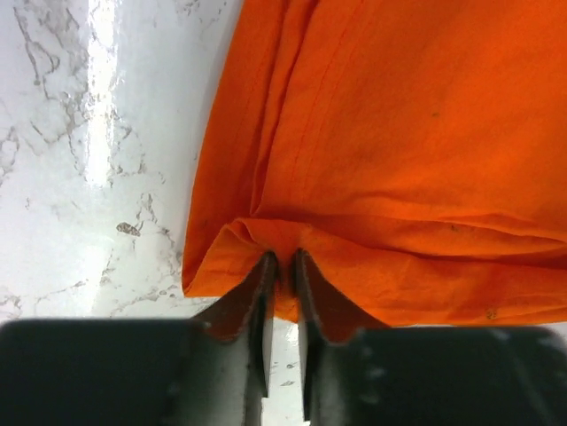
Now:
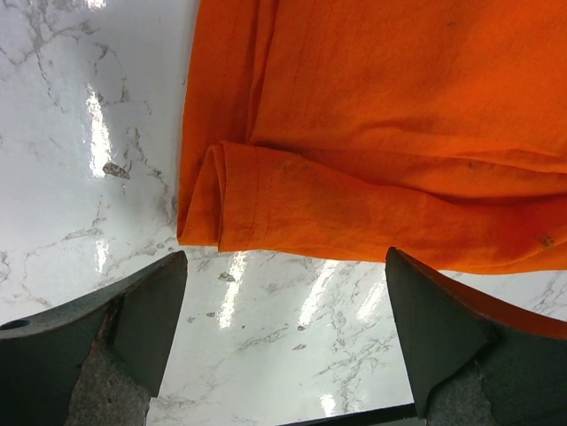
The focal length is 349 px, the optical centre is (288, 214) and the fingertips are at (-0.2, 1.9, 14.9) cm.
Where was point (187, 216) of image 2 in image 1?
[196, 273]
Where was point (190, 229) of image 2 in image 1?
[200, 284]
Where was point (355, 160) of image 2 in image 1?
[347, 223]
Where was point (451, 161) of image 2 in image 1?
[434, 224]
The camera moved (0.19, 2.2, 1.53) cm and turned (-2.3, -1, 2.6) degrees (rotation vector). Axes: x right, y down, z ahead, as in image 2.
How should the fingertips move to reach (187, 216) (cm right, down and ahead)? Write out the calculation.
In image 1: (196, 273)
Lens distortion: small
With the camera's turn undone = (196, 273) rotated by (2.3, 1, -2.6) degrees = (205, 262)
Disparity in y = 262 - 216 = 46 px
Pixels from centre = 262 - 214 = 48 px
Depth = (focal length * move down - pixels from centre * move ahead) / disparity = (349 * 2.2 - 48 * 1.53) / 46 = (767.8 - 73.44) / 46 = 694.36 / 46 = 15.1 cm
Right of the camera = (x - centre x) * depth / focal length = (187 - 288) * 15.1 / 349 = -4.4 cm
Down from the camera = (y - centre y) * depth / focal length = (216 - 214) * 15.1 / 349 = 0.1 cm
From the fingertips = (right, down, depth) - fingertips = (-4.4, 0.1, 15.1) - (-0.2, 1.9, 14.9) = (-4.2, -1.8, 0.2) cm
Would closing now pinch that exact spot? maybe
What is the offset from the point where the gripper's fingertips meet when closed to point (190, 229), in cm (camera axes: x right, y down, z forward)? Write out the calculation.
In image 1: (200, 284)
Lens distortion: small
With the camera's turn undone = (200, 284) rotated by (2.3, 1, -2.6) degrees = (210, 273)
Disparity in y = 273 - 229 = 44 px
Pixels from centre = 273 - 214 = 59 px
Depth = (focal length * move down - pixels from centre * move ahead) / disparity = (349 * 2.2 - 59 * 1.53) / 44 = (767.8 - 90.27) / 44 = 677.53 / 44 = 15.4 cm
Right of the camera = (x - centre x) * depth / focal length = (190 - 288) * 15.4 / 349 = -4.3 cm
Down from the camera = (y - centre y) * depth / focal length = (229 - 214) * 15.4 / 349 = 0.7 cm
From the fingertips = (right, down, depth) - fingertips = (-4.3, 0.7, 15.4) - (-0.2, 1.9, 14.9) = (-4.1, -1.2, 0.5) cm
Would closing now pinch that exact spot? maybe
